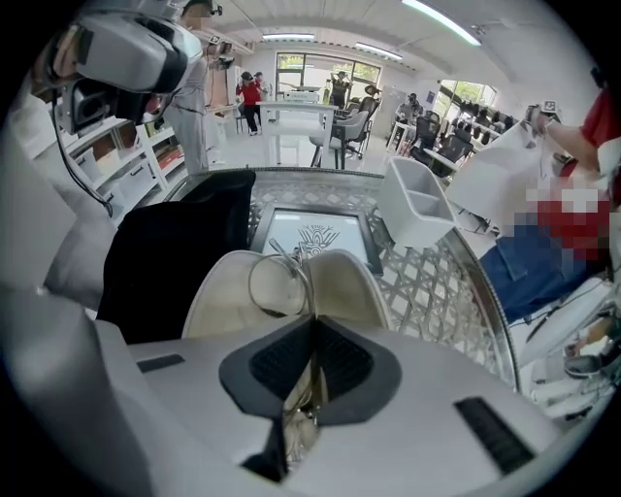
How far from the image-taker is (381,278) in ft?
0.58

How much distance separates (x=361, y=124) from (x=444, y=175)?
1.40 metres

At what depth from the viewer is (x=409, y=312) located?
0.15 m

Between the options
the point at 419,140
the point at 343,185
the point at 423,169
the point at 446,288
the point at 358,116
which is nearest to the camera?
the point at 446,288

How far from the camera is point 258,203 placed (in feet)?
0.78

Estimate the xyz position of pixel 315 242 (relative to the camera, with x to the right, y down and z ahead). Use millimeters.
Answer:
(0, -2, 177)

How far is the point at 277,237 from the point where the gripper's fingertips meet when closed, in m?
0.10

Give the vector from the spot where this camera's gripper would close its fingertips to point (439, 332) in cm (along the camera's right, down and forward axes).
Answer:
(16.3, 5.9, 2.8)

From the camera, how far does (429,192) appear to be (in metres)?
0.21

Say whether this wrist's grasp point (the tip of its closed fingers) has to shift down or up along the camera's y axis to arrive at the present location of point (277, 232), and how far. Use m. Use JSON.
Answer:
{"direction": "up", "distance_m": 0.068}

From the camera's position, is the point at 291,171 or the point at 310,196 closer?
the point at 310,196

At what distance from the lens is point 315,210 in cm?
21.1

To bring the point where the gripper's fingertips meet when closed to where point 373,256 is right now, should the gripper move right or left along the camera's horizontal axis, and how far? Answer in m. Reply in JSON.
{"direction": "right", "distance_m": 0.075}

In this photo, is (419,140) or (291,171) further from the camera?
(419,140)

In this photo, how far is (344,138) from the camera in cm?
111.8

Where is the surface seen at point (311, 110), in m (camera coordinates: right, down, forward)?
(-0.030, -0.971, 0.836)

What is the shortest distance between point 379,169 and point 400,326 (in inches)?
102.42

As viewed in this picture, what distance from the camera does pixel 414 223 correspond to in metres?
0.16

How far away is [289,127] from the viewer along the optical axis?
1.03 metres

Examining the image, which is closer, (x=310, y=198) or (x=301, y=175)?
(x=310, y=198)

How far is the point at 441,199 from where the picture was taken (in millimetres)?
185

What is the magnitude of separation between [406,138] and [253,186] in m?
3.63

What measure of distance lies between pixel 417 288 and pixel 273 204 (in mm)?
242

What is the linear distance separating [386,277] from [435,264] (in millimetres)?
103

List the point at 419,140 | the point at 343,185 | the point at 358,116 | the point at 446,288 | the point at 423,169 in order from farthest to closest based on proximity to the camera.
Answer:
the point at 419,140 > the point at 358,116 > the point at 343,185 > the point at 423,169 > the point at 446,288

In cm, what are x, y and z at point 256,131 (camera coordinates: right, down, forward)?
(-138.9, -263.3, 276.9)

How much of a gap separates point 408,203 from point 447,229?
0.247ft
